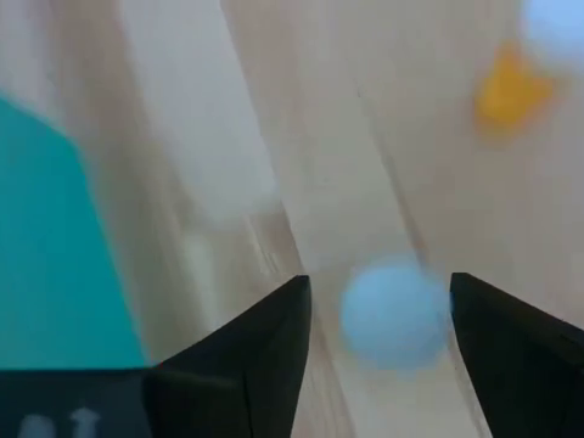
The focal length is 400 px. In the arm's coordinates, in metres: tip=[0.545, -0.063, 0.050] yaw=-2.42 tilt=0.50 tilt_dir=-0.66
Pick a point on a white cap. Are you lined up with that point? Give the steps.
White cap: pixel (574, 31)
Going straight down, the gripper lands at: (380, 287)
Gap right in the picture ≈ 0.050 m
Gap up in the picture ≈ 0.064 m
Picture right, in the arm's axes = (cos(yaw), sin(yaw)) = (cos(-2.42), sin(-2.42)) = (-0.751, -0.661)
Picture up, in the arm's axes = (-sin(yaw), cos(yaw)) = (0.661, -0.751)
Move = gap right × picture right + gap up × picture up = 0.050 × (-0.751, -0.661) + 0.064 × (0.661, -0.751) = (0.005, -0.081) m
Target = tip + move = (0.545, -0.063) + (0.005, -0.081) = (0.550, -0.144) m
Distance to move = √(0.005² + (-0.081)²) = 0.081 m
Lined up (within 0.02 m)? 0.081 ≥ 0.02, so no
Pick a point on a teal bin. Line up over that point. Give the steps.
Teal bin: pixel (39, 315)
Going straight down, the gripper lands at: (380, 287)
Gap right in the picture ≈ -0.146 m
Gap up in the picture ≈ -0.011 m
Picture right, in the arm's axes = (cos(yaw), sin(yaw)) = (cos(-2.42), sin(-2.42)) = (-0.751, -0.661)
Picture up, in the arm's axes = (-sin(yaw), cos(yaw)) = (0.661, -0.751)
Move = gap right × picture right + gap up × picture up = -0.146 × (-0.751, -0.661) + (-0.011) × (0.661, -0.751) = (0.102, 0.105) m
Target = tip + move = (0.545, -0.063) + (0.102, 0.105) = (0.647, 0.042) m
Distance to move = √(0.102² + 0.105²) = 0.146 m
Already lined up (within 0.02 m)? 0.146 ≥ 0.02, so no
